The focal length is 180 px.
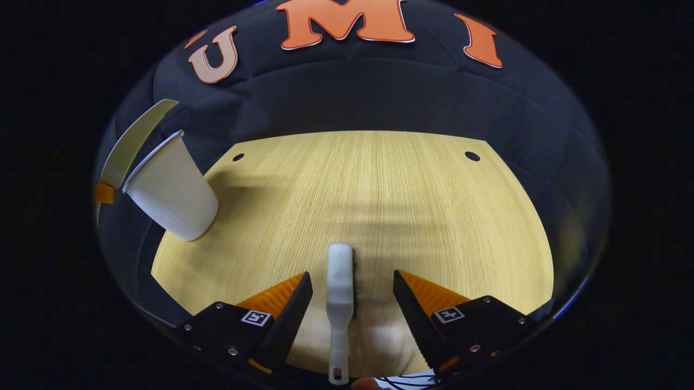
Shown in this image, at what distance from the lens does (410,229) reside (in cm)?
25.7

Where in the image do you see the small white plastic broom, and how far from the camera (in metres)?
(340, 287), 0.175 metres

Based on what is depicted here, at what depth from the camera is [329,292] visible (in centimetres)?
17.2

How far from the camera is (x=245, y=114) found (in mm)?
465

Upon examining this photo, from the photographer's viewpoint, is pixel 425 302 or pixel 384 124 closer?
pixel 425 302

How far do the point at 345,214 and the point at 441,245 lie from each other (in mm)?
168

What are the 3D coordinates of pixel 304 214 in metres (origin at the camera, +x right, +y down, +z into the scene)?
(-0.077, 0.031, 0.297)

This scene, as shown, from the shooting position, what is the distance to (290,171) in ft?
1.264

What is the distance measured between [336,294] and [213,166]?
61.3 centimetres

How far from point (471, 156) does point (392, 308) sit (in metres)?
0.447

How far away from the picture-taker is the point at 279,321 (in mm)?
70

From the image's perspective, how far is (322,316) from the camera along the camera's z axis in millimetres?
178

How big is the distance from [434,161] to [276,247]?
0.391 meters

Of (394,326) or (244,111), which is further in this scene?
(244,111)

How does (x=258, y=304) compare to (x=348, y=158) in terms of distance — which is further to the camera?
(x=348, y=158)

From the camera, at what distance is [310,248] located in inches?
9.95

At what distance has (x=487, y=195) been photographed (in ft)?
0.931

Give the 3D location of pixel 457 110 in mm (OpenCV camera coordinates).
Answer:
(320, -294, 370)
